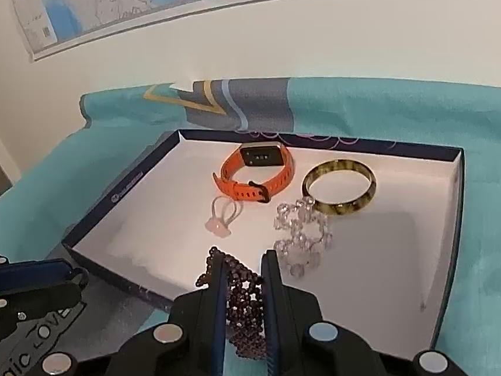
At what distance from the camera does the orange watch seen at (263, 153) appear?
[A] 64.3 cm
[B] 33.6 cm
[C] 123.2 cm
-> [B]
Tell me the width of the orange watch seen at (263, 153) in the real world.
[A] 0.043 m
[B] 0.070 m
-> [B]
